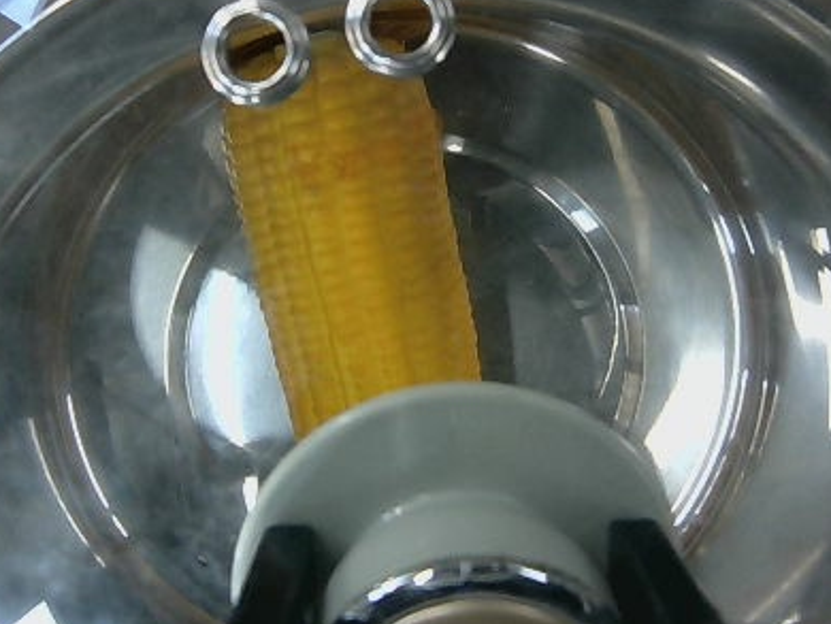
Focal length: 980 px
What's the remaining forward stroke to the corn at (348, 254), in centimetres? 6 cm
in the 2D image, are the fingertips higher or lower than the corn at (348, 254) lower
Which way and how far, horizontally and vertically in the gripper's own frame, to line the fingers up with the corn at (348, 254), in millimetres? 20 mm to the left, then 44 mm up
